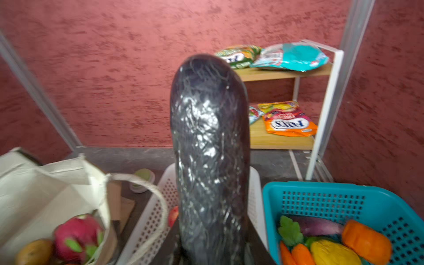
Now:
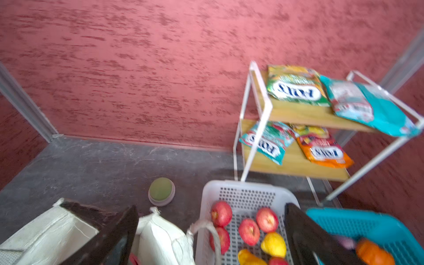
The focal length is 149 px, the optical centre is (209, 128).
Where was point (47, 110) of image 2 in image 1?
[72, 125]
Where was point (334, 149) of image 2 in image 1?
[299, 120]
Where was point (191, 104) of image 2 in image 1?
[168, 102]
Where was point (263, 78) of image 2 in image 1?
hidden
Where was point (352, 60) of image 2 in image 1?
[297, 30]
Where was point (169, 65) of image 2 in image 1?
[143, 70]
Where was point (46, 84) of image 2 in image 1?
[70, 103]
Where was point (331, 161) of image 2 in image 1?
[295, 130]
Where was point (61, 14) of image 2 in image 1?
[73, 49]
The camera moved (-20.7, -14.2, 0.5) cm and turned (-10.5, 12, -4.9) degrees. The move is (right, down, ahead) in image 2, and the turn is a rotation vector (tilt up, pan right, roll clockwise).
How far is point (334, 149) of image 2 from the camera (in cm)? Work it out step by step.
Same point in image 1: (299, 120)
Lens distortion: small
With the camera's turn undone = (299, 120) rotated by (10.5, -12, 4.9) degrees = (263, 100)
Shift in x = 263 - 334 = -71 px
Pixels from centre = 263 - 209 = 54 px
Depth = (focal length * move right - pixels from centre * move ahead) / shift = (149 * (-20.7) - 54 * 0.5) / (-71) = (-3084.3 - 27) / (-71) = -3111.3 / (-71) = 43.8 cm
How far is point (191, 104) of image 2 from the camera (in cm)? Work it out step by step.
Same point in image 1: (168, 102)
Lens distortion: small
With the camera's turn undone = (168, 102) rotated by (10.5, -12, 4.9) degrees = (132, 63)
Shift in x = 132 - 191 = -59 px
Pixels from centre = 132 - 209 = -77 px
Depth = (focal length * move right - pixels from centre * move ahead) / shift = (149 * (-20.7) - (-77) * 0.5) / (-59) = (-3084.3 - (-38.5)) / (-59) = -3045.8 / (-59) = 51.6 cm
